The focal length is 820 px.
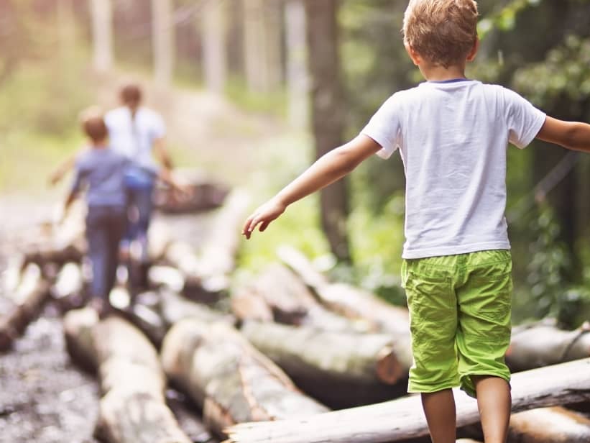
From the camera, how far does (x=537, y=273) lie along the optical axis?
7.42m

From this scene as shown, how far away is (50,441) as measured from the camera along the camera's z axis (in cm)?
569

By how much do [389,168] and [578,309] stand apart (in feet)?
15.9

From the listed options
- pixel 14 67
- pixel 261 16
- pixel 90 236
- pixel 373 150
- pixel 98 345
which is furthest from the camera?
pixel 261 16

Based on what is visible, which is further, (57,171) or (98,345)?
(57,171)

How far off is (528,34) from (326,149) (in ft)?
10.3

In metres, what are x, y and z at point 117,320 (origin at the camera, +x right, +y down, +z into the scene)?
(-1.62, 0.90, 7.53)

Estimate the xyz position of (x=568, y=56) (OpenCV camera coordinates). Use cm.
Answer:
(262, -158, 776)

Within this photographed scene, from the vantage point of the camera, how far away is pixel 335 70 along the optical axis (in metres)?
10.7

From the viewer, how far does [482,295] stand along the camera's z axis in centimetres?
327

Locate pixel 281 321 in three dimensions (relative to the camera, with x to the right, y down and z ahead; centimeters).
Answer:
(-12, 87, 716)

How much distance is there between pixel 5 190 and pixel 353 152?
23.2 m

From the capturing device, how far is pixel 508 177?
1413 centimetres

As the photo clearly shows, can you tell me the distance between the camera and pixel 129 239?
939 cm

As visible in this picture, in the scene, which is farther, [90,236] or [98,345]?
[90,236]

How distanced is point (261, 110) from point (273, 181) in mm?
20102

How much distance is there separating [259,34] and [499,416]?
42137mm

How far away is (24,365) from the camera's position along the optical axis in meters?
7.54

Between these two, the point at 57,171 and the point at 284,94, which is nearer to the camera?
the point at 57,171

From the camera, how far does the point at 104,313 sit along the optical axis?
7699 mm

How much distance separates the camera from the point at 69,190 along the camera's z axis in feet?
26.4

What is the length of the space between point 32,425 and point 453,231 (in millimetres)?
4007

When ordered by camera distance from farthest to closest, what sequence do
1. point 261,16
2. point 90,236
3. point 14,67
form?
point 261,16 > point 14,67 > point 90,236
